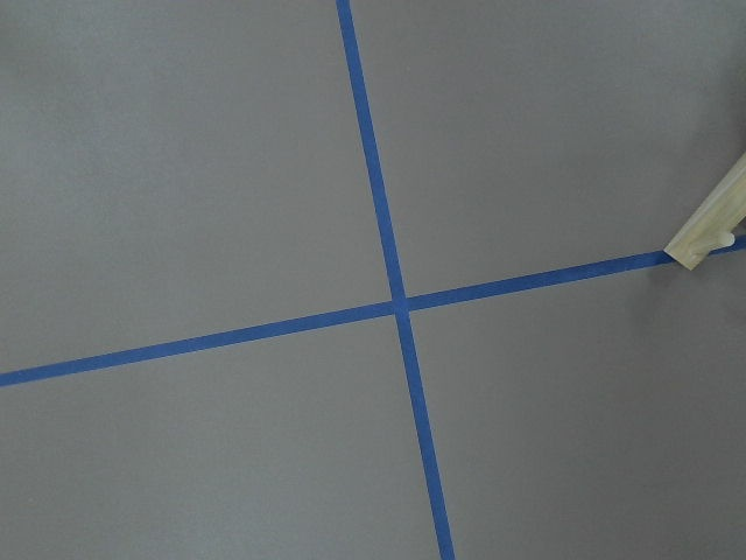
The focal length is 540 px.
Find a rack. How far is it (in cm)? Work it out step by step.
Position in the image: (710, 225)
Endpoints: (703, 201), (735, 228)
Size in the image = √((735 − 703)² + (228 − 201)²) = 42 px
Real size ≈ 2.7 cm
Depth = focal length × real size ÷ size in the image = 540 × 2.7 ÷ 42 = 34.7 cm
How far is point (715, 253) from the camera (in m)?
0.37
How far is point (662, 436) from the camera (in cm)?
37.3
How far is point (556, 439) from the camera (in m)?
0.38
